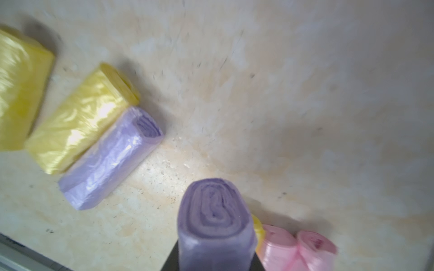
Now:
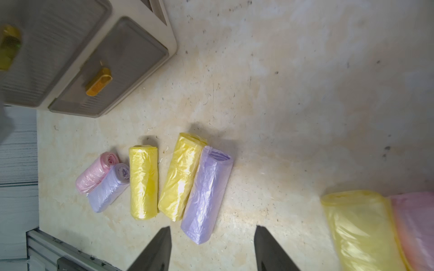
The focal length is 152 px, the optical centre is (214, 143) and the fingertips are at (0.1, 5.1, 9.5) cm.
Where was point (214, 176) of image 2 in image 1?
[129, 150]
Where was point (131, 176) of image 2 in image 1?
out of view
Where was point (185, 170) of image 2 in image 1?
[90, 120]
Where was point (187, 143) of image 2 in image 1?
[106, 86]
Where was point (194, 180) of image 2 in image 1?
[100, 138]
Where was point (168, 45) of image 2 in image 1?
out of view
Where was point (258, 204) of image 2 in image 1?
[168, 191]
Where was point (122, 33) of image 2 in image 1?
out of view
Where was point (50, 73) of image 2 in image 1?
out of view
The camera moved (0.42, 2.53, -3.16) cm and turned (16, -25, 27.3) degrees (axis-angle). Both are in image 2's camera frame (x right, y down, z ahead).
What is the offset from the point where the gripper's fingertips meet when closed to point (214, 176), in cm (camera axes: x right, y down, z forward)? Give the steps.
Same point in image 1: (129, 150)
Lens distortion: small
Without the rotation = (129, 150) rotated by (-16, 25, -27.3) degrees = (219, 212)
Shift in y = 212 - 176 = 36 px
Pixels from centre = 212 - 143 = 69 px
Depth = (focal length × move down - pixels from centre × move ahead) / shift = (152 × 2.53 - 69 × (-3.16)) / 36 = (384.56 - (-218.04)) / 36 = 602.6 / 36 = 16.7 cm
Right of the camera ≈ 0.0 cm
Down from the camera ≈ 3.4 cm
From the fingertips = (right, down, depth) - fingertips = (0.0, 3.4, 16.7) - (0.1, 5.1, 9.5) = (-0.1, -1.7, 7.2) cm
Between the fingers? no
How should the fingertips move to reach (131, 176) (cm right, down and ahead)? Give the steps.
Same point in image 1: out of view, so can't triangulate
Depth ≈ 22.4 cm
Right of the camera ≈ -12.1 cm
Down from the camera ≈ 4.5 cm
From the fingertips = (right, down, depth) - fingertips = (-12.1, 4.5, 22.4) - (0.1, 5.1, 9.5) = (-12.2, -0.6, 12.9) cm
Between the fingers? no
